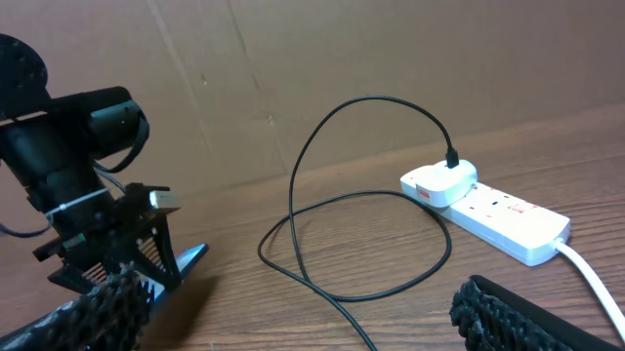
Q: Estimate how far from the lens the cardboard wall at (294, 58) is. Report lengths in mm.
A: Its depth is about 564 millimetres.
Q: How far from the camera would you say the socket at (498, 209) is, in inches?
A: Estimated at 13.3 inches.
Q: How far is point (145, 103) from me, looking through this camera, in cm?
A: I'd estimate 64.0 centimetres.
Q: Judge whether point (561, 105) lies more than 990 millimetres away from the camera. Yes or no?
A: no
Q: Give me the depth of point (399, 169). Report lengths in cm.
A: 54.1 centimetres from the camera.
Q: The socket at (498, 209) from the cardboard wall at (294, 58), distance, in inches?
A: Looks like 15.9 inches.
